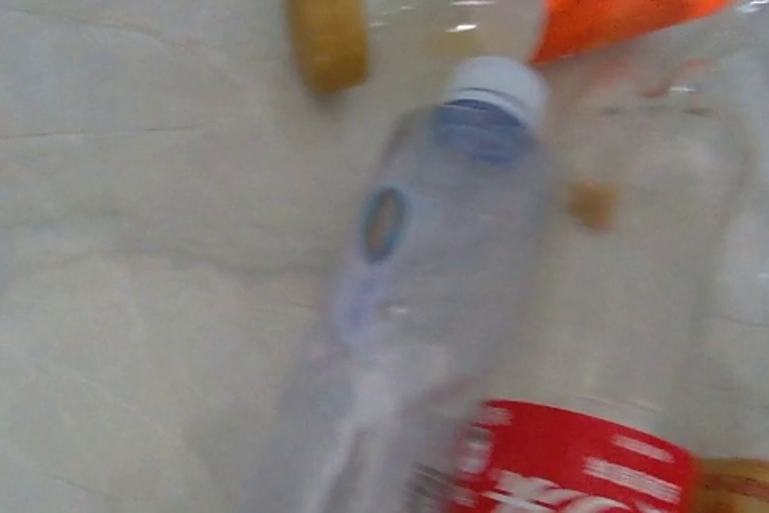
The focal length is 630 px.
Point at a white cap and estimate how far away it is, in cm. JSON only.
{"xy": [502, 83], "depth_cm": 19.5}
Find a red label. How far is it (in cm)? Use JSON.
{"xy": [559, 491], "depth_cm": 15.7}
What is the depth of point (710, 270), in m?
0.24
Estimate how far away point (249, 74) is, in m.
0.23
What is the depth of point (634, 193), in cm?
23.9
